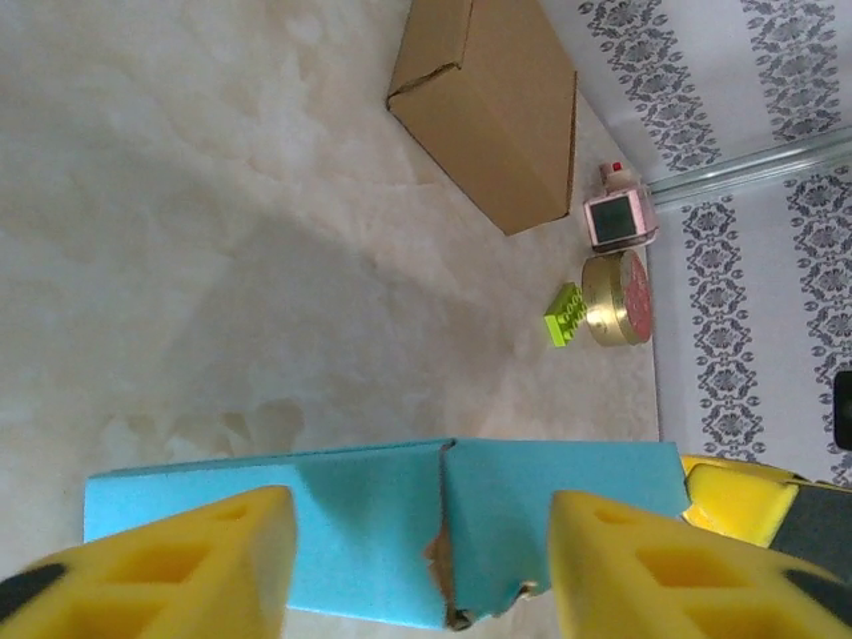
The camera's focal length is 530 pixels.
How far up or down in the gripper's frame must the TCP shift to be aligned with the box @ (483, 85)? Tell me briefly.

Go 2.5 inches up.

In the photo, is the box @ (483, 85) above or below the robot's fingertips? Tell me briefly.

In the photo, the box @ (483, 85) is above the robot's fingertips.

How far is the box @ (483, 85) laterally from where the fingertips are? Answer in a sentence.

Measured sideways from the fingers, the position of the box @ (483, 85) is 1.4 inches right.

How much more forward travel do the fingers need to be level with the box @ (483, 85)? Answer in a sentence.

The fingertips would draw even with the box @ (483, 85) after a forward move of 10.4 inches.

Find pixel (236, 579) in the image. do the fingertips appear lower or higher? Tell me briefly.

The fingertips are higher in the image.

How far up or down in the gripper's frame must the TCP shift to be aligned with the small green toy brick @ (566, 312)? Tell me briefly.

Shift 4.7 inches down.

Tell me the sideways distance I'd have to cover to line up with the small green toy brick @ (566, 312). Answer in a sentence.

The sideways correction needed to align the end effector with the small green toy brick @ (566, 312) is 5.0 inches right.

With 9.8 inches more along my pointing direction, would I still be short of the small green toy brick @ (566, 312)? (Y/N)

Y

